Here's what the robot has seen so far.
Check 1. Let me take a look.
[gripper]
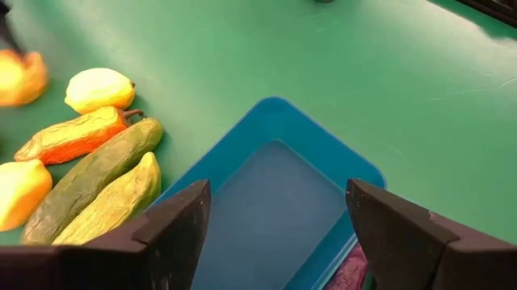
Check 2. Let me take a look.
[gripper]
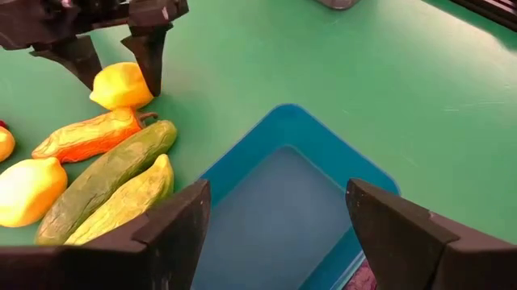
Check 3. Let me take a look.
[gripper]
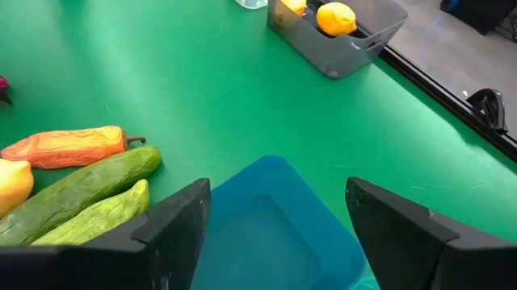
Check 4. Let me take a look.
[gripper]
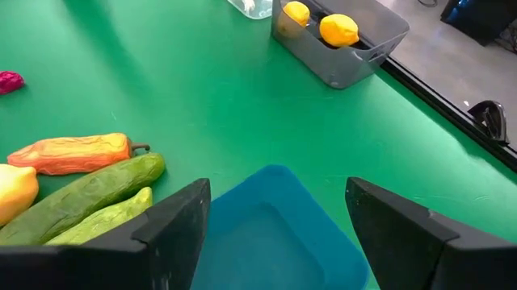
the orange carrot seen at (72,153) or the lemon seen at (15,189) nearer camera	The lemon.
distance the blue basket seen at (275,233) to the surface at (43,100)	35.0 centimetres.
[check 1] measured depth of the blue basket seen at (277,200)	26.6 centimetres.
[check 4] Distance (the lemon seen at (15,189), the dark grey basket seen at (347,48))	41.3 centimetres.
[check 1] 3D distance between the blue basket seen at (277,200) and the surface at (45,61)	37.3 centimetres.
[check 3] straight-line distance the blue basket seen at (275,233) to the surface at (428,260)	22.8 centimetres.
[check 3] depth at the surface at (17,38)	38.9 centimetres.
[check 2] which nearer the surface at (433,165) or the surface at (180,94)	The surface at (433,165).
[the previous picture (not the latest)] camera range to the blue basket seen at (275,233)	28.1 centimetres.
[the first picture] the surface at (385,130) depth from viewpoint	29.9 centimetres.
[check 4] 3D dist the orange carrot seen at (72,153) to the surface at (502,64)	302.1 centimetres.
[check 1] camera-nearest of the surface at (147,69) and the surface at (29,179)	The surface at (29,179).
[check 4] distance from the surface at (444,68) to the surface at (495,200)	216.9 centimetres.
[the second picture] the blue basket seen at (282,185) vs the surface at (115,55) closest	The blue basket seen at (282,185).
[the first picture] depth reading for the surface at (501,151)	28.3 centimetres.
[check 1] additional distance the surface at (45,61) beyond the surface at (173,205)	28.3 centimetres.
